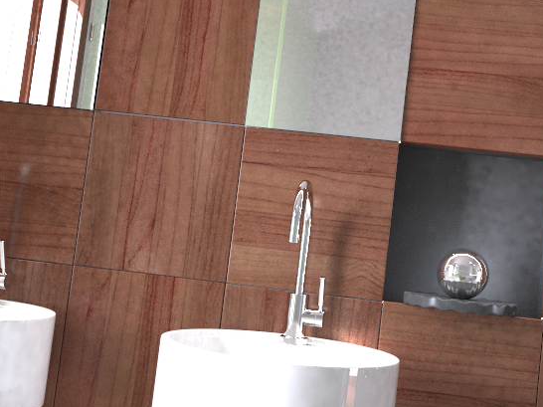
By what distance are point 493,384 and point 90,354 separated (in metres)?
0.80

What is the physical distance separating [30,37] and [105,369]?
0.70 m

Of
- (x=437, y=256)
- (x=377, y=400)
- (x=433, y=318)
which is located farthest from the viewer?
(x=437, y=256)

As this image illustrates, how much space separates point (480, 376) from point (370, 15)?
750 millimetres

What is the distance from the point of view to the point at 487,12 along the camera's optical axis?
68.4 inches

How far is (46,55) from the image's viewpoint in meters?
1.87

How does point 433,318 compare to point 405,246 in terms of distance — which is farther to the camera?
point 405,246

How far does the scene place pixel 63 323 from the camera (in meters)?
1.83

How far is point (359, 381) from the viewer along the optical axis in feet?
4.55

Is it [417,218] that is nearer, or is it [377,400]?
[377,400]

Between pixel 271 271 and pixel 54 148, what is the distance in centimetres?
52

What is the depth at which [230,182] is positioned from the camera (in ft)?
5.89

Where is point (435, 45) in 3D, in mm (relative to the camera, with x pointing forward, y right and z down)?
(1750, 330, -319)

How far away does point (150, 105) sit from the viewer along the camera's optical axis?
1830 millimetres

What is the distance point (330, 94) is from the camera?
1.77 m

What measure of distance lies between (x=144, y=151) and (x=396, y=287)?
0.59 metres

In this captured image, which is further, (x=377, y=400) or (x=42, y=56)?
(x=42, y=56)

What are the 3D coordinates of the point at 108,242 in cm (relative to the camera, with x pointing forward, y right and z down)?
(183, -33, 8)

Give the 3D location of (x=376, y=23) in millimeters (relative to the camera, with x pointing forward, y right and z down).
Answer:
(1763, 212, -364)

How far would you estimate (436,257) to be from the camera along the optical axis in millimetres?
1838

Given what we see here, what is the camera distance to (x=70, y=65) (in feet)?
6.10

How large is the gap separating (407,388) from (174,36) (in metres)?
0.85

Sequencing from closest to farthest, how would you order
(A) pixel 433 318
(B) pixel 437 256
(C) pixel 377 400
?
(C) pixel 377 400 → (A) pixel 433 318 → (B) pixel 437 256
